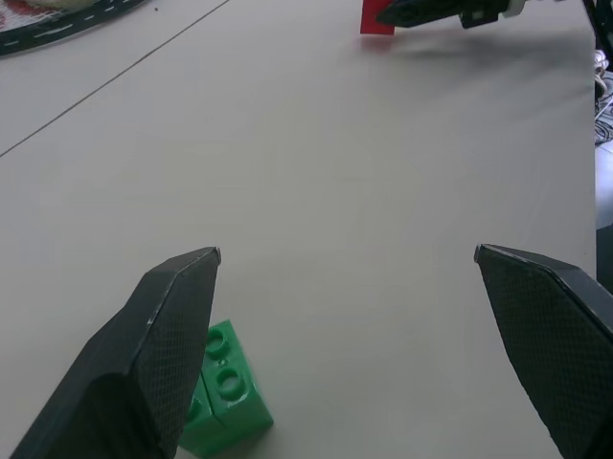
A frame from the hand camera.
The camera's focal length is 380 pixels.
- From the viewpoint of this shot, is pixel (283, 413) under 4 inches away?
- No.
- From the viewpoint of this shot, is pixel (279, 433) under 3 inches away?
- No.
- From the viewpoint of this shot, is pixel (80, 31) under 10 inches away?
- No.
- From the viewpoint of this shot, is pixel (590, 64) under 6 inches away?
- No.
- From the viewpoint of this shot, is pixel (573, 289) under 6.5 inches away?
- Yes.
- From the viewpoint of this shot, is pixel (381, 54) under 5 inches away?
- No.
